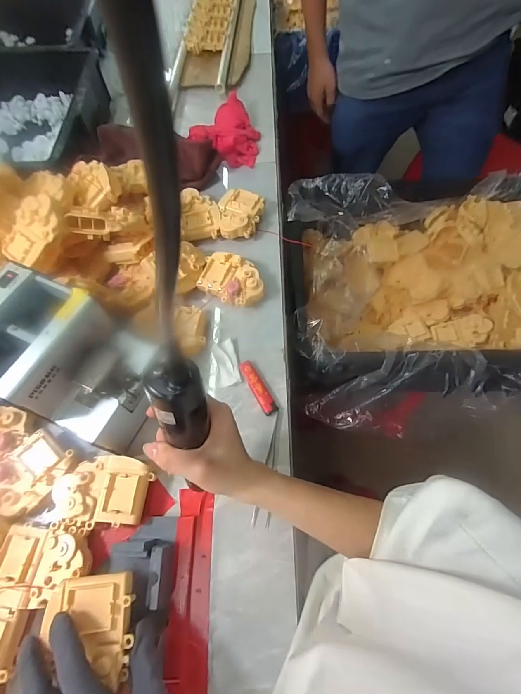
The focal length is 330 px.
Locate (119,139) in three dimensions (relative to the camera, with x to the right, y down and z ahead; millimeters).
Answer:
(-240, -355, 567)

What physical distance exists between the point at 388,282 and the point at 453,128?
1.770 feet

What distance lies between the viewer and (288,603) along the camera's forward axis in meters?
0.346

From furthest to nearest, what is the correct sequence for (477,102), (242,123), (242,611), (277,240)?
(477,102)
(242,123)
(277,240)
(242,611)

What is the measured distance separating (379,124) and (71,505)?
3.221 feet

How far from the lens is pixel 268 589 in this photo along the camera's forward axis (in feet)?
1.148

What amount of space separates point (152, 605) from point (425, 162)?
1195 mm

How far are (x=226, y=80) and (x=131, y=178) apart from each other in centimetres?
39.5

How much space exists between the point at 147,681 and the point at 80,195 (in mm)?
572

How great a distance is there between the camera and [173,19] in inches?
35.52

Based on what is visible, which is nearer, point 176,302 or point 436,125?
point 176,302

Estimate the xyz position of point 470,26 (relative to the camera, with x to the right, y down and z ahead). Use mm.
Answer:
(399, -611, 631)

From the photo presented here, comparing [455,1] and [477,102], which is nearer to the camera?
[455,1]

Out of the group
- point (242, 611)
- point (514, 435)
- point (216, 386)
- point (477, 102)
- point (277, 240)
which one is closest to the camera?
point (242, 611)

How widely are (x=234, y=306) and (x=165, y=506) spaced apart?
0.901ft

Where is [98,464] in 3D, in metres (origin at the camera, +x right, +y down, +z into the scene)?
(-0.186, 0.135, 0.380)

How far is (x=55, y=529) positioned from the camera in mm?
350

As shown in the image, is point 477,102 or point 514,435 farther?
point 514,435

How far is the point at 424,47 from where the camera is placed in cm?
66.9

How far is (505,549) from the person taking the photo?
0.192 meters

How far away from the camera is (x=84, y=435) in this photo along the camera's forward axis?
13.52 inches

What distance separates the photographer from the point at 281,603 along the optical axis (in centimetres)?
34.5

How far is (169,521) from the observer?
375mm
